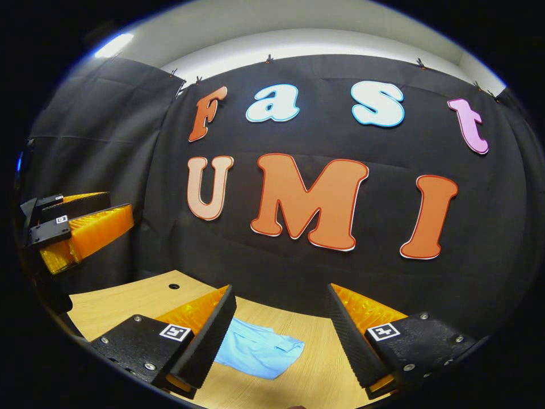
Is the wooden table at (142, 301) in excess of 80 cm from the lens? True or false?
false
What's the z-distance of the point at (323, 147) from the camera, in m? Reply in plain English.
The z-distance from the camera to the point at (323, 147) is 0.545 m.
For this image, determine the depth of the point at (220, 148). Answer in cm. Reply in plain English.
The point at (220, 148) is at a depth of 72.4 cm.
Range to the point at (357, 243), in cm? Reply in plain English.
The point at (357, 243) has a depth from the camera of 48.6 cm.
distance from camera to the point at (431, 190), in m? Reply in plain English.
From the lens, the point at (431, 190) is about 0.394 m away.
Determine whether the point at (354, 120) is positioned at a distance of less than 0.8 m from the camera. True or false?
true
